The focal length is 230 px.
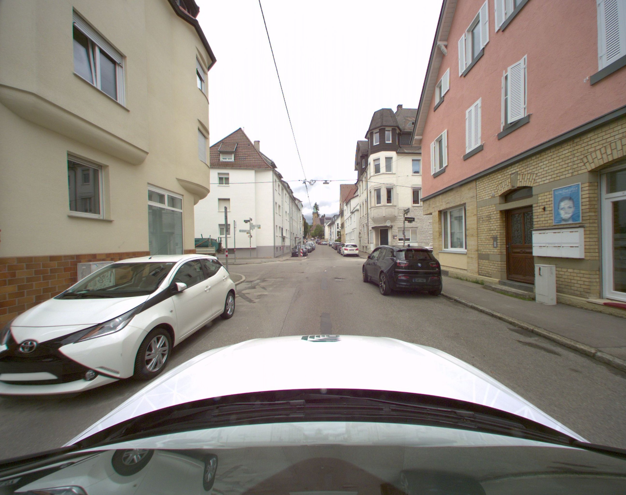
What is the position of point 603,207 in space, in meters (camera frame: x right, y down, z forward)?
(7.44, -0.98, 6.10)

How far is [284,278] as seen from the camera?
11416mm

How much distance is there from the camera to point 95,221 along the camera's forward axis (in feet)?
19.2

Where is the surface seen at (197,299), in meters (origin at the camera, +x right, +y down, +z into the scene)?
(-1.97, 0.87, 3.87)

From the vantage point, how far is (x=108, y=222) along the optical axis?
245 inches

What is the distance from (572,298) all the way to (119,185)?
1183cm

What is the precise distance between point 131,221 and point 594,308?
11.7 m

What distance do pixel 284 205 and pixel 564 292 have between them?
32.0m

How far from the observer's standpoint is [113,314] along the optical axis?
260cm

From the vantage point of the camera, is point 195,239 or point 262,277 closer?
point 195,239

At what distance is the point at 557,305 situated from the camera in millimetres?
5485

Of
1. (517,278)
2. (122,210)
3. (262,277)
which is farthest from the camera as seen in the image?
(262,277)

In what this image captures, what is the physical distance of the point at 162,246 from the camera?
8.82m

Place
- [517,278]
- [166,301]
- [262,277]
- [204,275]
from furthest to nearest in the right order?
[262,277] → [517,278] → [204,275] → [166,301]

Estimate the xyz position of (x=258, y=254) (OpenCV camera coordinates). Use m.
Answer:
(-6.64, 0.93, 26.53)

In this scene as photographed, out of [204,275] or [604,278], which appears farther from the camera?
[604,278]

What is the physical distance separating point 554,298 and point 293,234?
134 feet

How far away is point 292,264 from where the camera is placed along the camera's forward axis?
17707 millimetres

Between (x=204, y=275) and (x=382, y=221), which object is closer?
(x=204, y=275)

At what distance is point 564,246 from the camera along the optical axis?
5.46m

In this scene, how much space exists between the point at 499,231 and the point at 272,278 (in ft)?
30.2

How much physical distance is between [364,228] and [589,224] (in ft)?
95.3

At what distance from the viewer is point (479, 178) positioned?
845 centimetres
